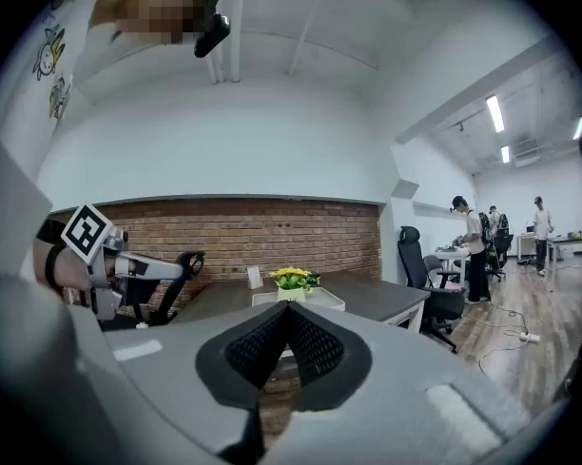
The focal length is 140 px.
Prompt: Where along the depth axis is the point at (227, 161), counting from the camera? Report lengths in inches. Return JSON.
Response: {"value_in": 39.4}

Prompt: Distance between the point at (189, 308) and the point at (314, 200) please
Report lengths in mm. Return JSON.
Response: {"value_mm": 1210}

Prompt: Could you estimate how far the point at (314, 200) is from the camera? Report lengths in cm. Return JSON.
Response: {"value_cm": 129.7}

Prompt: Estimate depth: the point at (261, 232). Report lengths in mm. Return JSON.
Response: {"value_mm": 1158}

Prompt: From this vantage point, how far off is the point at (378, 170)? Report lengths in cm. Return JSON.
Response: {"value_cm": 138.8}

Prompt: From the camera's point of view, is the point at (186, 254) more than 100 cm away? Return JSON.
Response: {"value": false}

